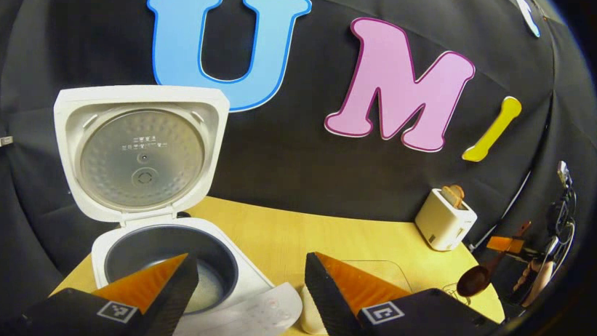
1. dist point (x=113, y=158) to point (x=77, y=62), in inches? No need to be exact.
Roughly 16 in.
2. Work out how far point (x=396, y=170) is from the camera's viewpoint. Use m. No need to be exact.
Roughly 0.60 m.
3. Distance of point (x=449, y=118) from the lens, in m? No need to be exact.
Roughly 0.50 m.
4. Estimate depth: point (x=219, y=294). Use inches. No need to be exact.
Roughly 13 in.
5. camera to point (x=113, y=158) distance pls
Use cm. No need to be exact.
Roughly 23 cm.
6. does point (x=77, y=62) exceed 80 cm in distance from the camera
Nope.
